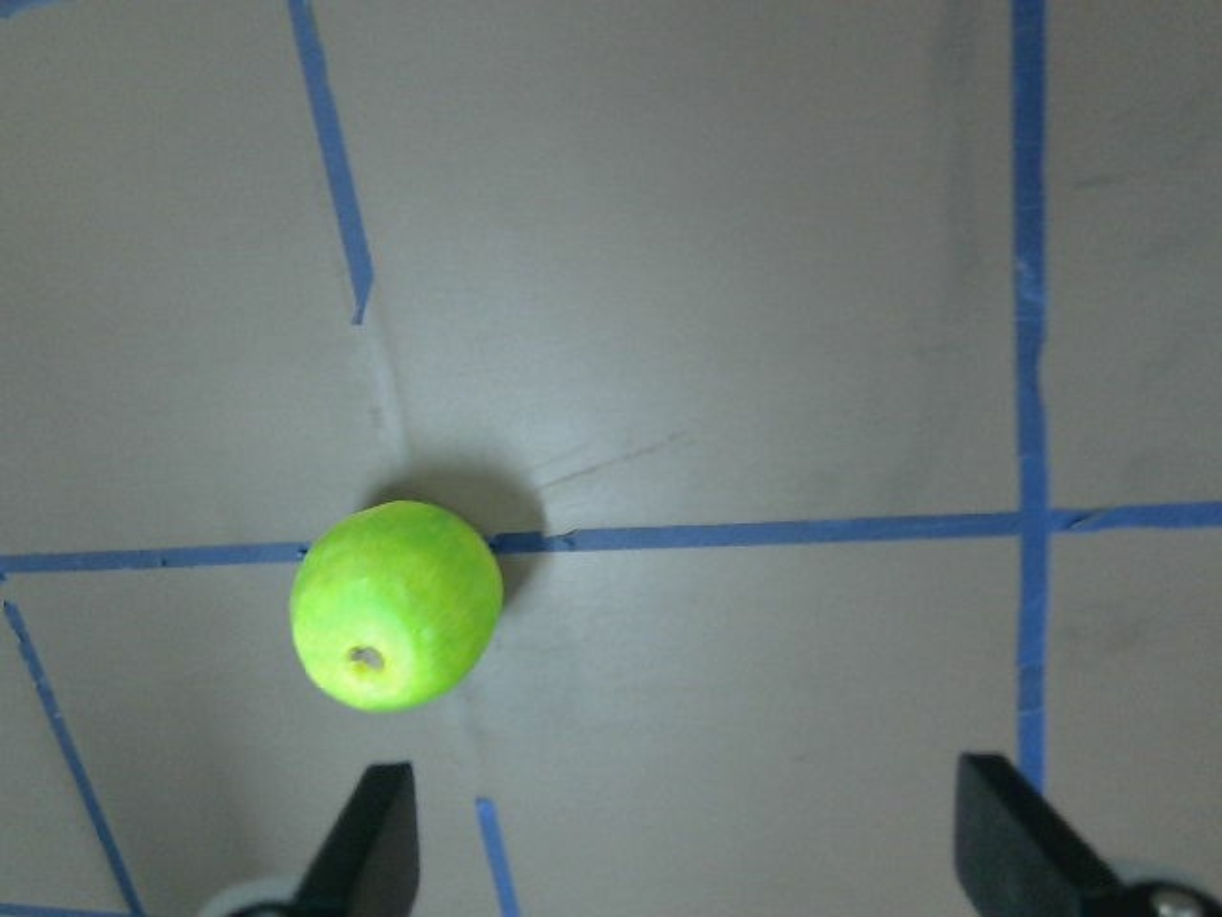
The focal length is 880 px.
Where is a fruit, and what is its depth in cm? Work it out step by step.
Location: (396, 591)
Edges: (295, 639), (499, 571)
Size in the image = sqrt((499 - 295)^2 + (639 - 571)^2) = 215 px
Actual size ≈ 8.1 cm
Distance from the camera = focal length * actual size / size in the image = 880 * 8.1 / 215 = 33.2 cm
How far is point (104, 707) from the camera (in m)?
0.459
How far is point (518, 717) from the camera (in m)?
0.404
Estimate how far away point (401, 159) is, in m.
0.324
